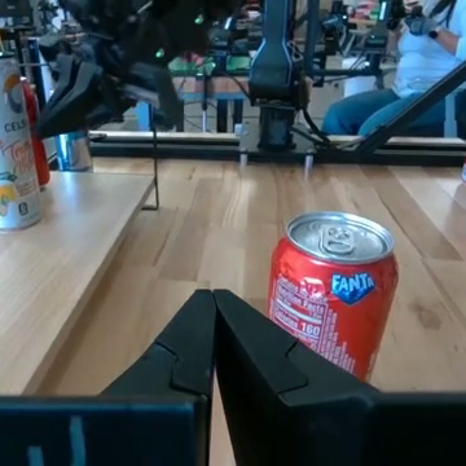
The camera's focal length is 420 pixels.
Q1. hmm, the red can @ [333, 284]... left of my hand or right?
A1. right

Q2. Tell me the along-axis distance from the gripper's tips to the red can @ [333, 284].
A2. 8 centimetres

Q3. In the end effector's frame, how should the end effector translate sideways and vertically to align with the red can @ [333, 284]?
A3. right 6 centimetres; down 3 centimetres

